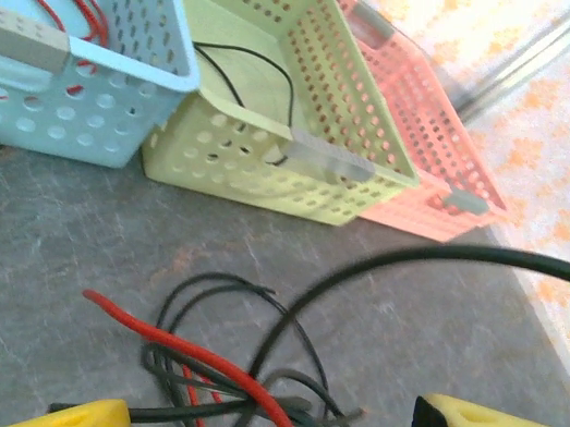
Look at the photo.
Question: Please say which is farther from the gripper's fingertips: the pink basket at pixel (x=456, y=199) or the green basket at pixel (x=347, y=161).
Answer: pink basket

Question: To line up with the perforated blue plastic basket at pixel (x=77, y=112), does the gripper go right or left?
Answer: left

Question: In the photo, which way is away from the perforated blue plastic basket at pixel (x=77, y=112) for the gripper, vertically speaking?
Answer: down

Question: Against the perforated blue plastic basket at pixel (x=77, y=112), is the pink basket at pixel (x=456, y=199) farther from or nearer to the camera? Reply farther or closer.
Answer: farther

